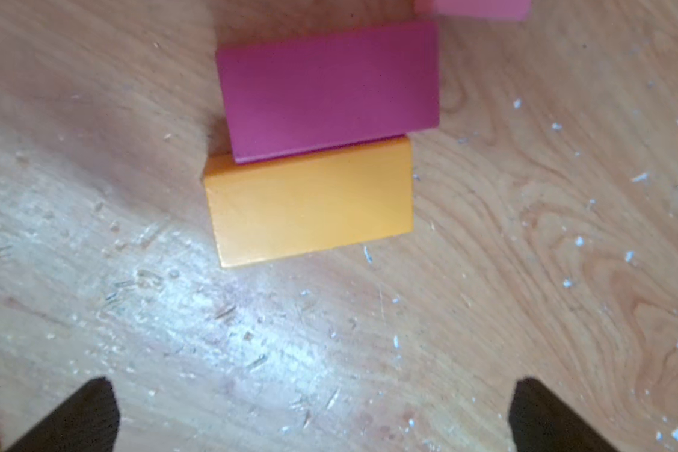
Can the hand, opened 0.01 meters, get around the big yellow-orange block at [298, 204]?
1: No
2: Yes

1

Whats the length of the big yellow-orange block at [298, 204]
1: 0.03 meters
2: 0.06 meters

2

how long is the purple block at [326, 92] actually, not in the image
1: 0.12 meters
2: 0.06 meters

2

